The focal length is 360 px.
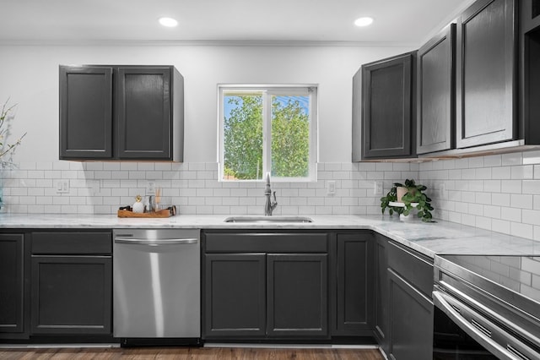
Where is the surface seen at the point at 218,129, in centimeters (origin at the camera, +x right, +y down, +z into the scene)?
(-48, -47, 333)

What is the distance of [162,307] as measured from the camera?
2568mm

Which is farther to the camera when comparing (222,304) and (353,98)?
(353,98)

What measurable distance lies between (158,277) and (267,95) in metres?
1.87

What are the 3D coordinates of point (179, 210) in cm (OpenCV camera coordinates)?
(-83, 27, 324)

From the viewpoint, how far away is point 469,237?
2.07 metres

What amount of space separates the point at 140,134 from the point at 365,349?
239 centimetres

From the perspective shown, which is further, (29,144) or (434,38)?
(29,144)

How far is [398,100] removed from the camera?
266cm

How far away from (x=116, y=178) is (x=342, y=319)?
7.47ft

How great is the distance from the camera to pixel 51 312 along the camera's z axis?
8.47 feet

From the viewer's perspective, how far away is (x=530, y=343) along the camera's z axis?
1.00 metres

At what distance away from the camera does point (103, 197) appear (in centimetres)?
324

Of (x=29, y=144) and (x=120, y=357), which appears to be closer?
(x=120, y=357)

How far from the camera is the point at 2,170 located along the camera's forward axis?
3.23 meters

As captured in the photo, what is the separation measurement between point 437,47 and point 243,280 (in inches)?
78.5

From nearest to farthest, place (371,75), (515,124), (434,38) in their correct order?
(515,124), (434,38), (371,75)

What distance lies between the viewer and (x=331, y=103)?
3.27 meters

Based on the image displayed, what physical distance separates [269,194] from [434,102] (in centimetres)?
148

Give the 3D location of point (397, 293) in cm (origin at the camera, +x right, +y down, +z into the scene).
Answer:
(76, 67, 212)

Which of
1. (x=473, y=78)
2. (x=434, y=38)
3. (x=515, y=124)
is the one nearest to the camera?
(x=515, y=124)

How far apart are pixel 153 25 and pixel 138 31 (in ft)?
0.65

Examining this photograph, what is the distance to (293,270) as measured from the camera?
8.48ft
